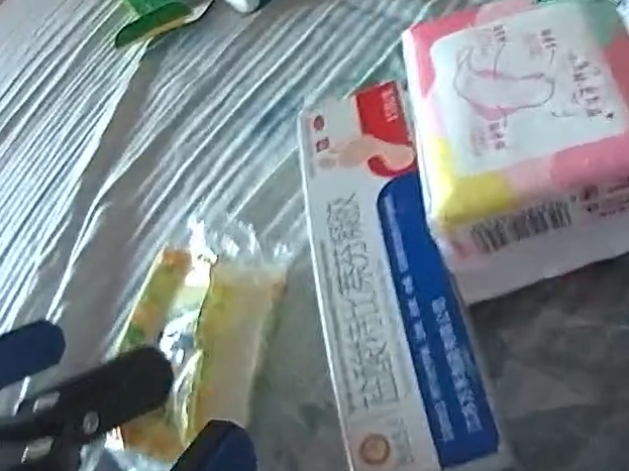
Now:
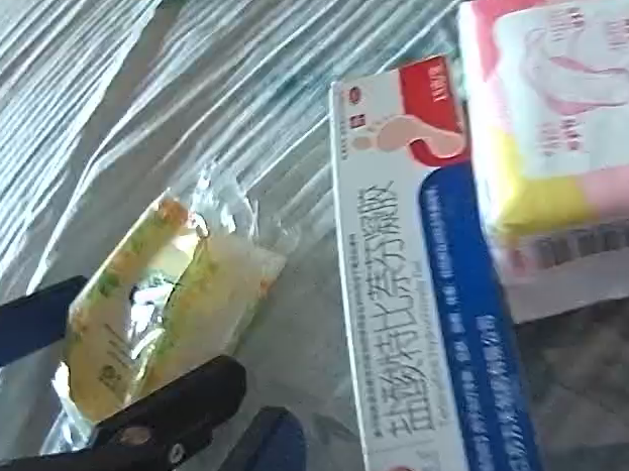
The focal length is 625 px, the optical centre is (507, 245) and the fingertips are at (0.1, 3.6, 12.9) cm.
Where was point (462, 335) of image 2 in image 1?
[419, 317]
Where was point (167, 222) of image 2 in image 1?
[174, 268]
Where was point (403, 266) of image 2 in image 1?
[367, 264]
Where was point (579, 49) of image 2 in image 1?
[502, 61]
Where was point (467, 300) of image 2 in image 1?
[422, 287]
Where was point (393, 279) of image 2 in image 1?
[359, 276]
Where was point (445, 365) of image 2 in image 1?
[406, 344]
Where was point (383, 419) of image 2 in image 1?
[356, 395]
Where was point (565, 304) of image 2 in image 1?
[509, 284]
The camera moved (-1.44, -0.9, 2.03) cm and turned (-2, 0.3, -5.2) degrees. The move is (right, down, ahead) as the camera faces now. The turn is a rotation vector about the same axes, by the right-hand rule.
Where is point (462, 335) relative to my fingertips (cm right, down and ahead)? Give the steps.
Match in image 1: (419, 317)
Lens distortion: small
Corrected for the turn = (419, 317) rotated by (2, -0.3, 5.2) degrees = (411, 287)
Disparity in x = 411 - 462 = -51 px
Pixels from centre = 411 - 507 = -96 px
Depth = (focal length · move right - pixels from centre · move ahead) / disparity = (625 · (-1.44) - (-96) · 2.03) / (-51) = (-900 - (-194.88)) / (-51) = -705.12 / (-51) = 13.8 cm
Right of the camera = (x - centre x) · depth / focal length = (462 - 507) · 13.8 / 625 = -1.0 cm
Down from the camera = (y - centre y) · depth / focal length = (335 - 245) · 13.8 / 625 = 2.0 cm
From the fingertips = (right, down, depth) - fingertips = (-1.0, 2.0, 13.8) - (0.1, 3.6, 12.9) = (-1.1, -1.6, 0.9) cm
Between the fingers? maybe
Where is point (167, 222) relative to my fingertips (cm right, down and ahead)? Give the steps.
Match in image 1: (174, 268)
Lens distortion: too large to triangulate
Estimated depth ≈ 15.6 cm
Right of the camera ≈ -9.5 cm
Down from the camera ≈ -0.7 cm
From the fingertips = (right, down, depth) - fingertips = (-9.5, -0.7, 15.6) - (0.1, 3.6, 12.9) = (-9.6, -4.3, 2.7) cm
Between the fingers? no
